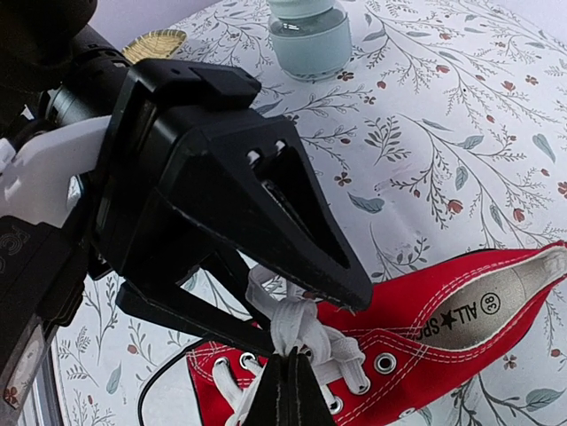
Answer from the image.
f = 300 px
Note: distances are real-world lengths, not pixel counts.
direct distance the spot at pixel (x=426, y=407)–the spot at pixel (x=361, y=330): 8 cm.
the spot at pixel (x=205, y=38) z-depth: 41 cm.
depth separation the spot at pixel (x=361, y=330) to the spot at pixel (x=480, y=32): 15 cm.
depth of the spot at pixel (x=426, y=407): 14 cm.
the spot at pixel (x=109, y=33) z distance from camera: 49 cm.
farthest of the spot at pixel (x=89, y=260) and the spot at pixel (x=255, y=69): The spot at pixel (x=255, y=69).
